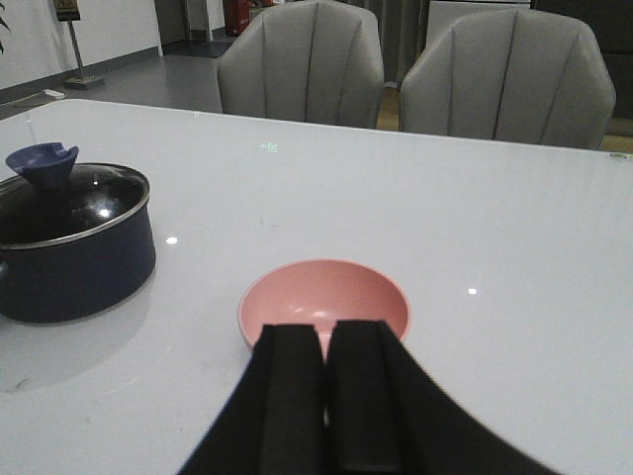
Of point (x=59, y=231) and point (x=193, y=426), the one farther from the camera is point (x=59, y=231).
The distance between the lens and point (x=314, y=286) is 44 cm.
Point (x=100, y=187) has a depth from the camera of 49 cm.
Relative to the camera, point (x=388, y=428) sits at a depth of 8 cm.
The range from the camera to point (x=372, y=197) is 68 cm.
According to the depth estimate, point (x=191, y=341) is 43 cm from the camera.
